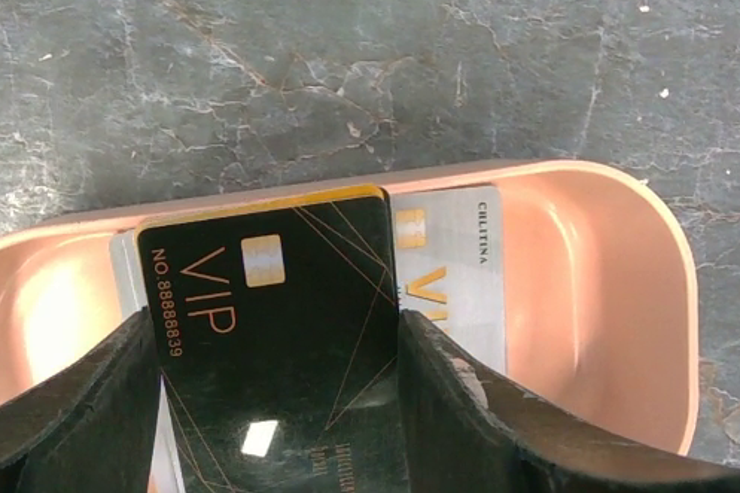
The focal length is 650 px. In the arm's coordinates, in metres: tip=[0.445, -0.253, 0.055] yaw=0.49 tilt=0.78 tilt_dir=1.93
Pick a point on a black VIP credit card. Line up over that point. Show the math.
Black VIP credit card: at (270, 274)
Going straight down, the gripper lands at: (278, 328)
Error right in the image ≈ -0.003 m
Error up in the image ≈ 0.014 m
Image right, in the arm's axes = (cos(yaw), sin(yaw)) = (cos(0.49), sin(0.49)) = (0.882, 0.471)
Image up, in the arm's axes = (-sin(yaw), cos(yaw)) = (-0.471, 0.882)
Move = error right * image right + error up * image up = -0.003 * (0.882, 0.471) + 0.014 * (-0.471, 0.882) = (-0.009, 0.011) m
Goal = tip + move = (0.445, -0.253) + (-0.009, 0.011) = (0.436, -0.242) m
Distance to move = sqrt((-0.009)^2 + 0.011^2) = 0.014 m
Lined up before moving (within 0.02 m)? 0.014 < 0.02, so yes
